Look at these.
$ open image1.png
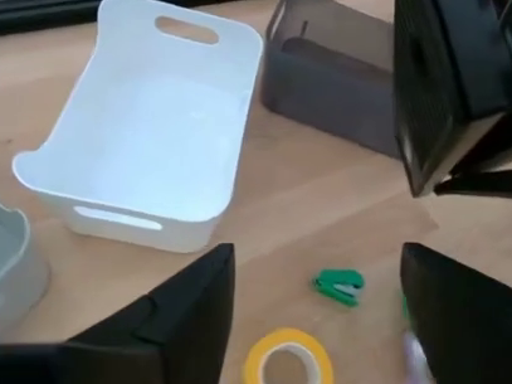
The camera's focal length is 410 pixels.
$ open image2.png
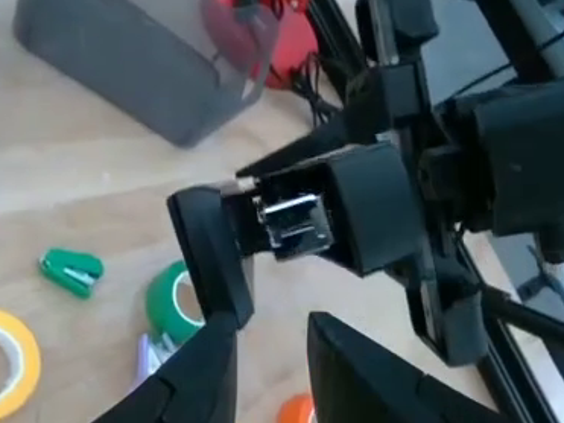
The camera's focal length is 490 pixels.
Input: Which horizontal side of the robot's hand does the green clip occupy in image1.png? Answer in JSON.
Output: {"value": "right"}
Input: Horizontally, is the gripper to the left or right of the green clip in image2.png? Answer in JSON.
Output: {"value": "right"}
